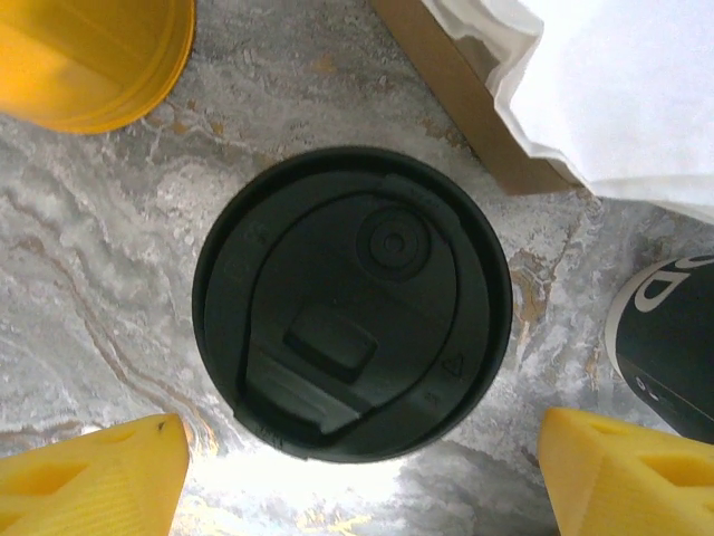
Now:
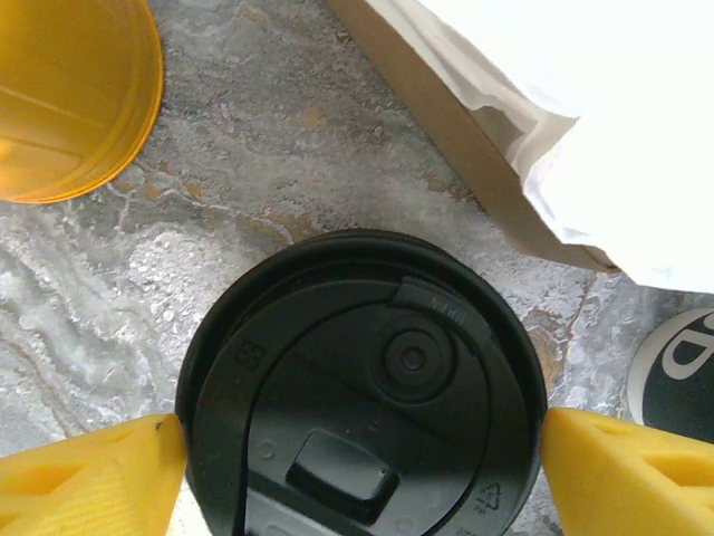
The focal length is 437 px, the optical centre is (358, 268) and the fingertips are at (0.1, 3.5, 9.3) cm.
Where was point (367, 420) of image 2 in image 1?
[352, 294]
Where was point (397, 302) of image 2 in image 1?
[382, 191]
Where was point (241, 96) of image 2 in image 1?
[262, 44]
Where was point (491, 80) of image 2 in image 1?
[471, 11]
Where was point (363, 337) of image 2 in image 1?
[352, 226]
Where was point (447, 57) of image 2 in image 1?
out of view
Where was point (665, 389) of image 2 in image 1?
[635, 322]
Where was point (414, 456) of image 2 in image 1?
[391, 326]
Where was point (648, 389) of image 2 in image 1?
[621, 324]
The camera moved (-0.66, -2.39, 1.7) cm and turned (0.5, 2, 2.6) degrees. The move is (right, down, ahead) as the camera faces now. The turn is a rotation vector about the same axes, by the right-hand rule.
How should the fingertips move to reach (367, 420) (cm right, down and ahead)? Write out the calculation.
Same point in image 1: (352, 294)
Lens distortion: small
With the camera's turn undone = (352, 294) rotated by (-0.5, -2, -2.6) degrees = (338, 298)
Disparity in y = 298 - 420 = -122 px
Pixels from centre = 298 - 268 = 30 px
Depth = (focal length * move down - pixels from centre * move ahead) / disparity = (437 * (-2.39) - 30 * 1.7) / (-122) = (-1044.43 - 51) / (-122) = -1095.43 / (-122) = 9.0 cm
Right of the camera = (x - centre x) * depth / focal length = (367 - 358) * 9.0 / 437 = 0.2 cm
Down from the camera = (y - centre y) * depth / focal length = (420 - 268) * 9.0 / 437 = 3.1 cm
Offset = (right, down, depth) - fingertips = (0.2, 3.1, 9.0) - (0.1, 3.5, 9.3) = (0.1, -0.4, -0.3) cm
Between the fingers? yes
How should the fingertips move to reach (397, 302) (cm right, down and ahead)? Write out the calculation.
Same point in image 1: (382, 191)
Lens distortion: small
With the camera's turn undone = (382, 191) rotated by (-0.5, -2, -2.6) degrees = (363, 194)
Disparity in y = 194 - 302 = -108 px
Pixels from centre = 194 - 268 = -74 px
Depth = (focal length * move down - pixels from centre * move ahead) / disparity = (437 * (-2.39) - (-74) * 1.7) / (-108) = (-1044.43 - (-125.8)) / (-108) = -918.63 / (-108) = 8.5 cm
Right of the camera = (x - centre x) * depth / focal length = (397 - 358) * 8.5 / 437 = 0.8 cm
Down from the camera = (y - centre y) * depth / focal length = (302 - 268) * 8.5 / 437 = 0.7 cm
Offset = (right, down, depth) - fingertips = (0.8, 0.7, 8.5) - (0.1, 3.5, 9.3) = (0.7, -2.8, -0.8) cm
Between the fingers? no
